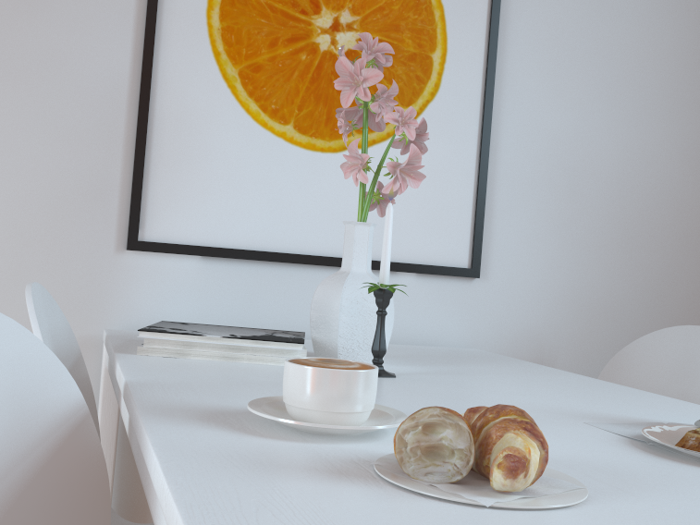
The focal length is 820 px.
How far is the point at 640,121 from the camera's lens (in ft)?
6.78

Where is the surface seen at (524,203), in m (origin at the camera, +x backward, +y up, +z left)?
(-1.96, 0.14, -0.41)

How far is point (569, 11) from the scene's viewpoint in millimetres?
1993

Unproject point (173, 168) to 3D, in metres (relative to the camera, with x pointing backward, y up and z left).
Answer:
(-1.68, 0.19, 0.37)

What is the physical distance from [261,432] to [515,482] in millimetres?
265

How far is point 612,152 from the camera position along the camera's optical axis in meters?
2.04

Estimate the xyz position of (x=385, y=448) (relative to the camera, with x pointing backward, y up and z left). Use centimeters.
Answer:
(-74, -17, -3)

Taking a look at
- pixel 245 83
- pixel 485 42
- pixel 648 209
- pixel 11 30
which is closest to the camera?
pixel 11 30

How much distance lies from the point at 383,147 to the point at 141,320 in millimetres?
648

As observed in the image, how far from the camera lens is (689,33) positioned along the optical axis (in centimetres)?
211

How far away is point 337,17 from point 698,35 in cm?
97

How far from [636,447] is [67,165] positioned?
122 centimetres

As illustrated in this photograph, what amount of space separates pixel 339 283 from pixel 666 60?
1208mm

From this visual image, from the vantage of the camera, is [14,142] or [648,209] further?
[648,209]

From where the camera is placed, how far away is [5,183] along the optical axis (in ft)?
5.20

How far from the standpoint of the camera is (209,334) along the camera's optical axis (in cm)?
127

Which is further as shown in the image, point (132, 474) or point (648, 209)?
point (648, 209)

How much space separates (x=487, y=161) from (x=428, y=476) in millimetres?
1367

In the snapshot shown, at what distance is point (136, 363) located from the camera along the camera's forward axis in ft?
3.80

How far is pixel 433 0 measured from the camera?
1866mm

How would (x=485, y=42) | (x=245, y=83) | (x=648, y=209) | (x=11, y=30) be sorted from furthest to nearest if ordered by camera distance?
1. (x=648, y=209)
2. (x=485, y=42)
3. (x=245, y=83)
4. (x=11, y=30)

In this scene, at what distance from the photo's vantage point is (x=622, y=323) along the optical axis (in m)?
2.06

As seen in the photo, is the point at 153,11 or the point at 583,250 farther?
the point at 583,250
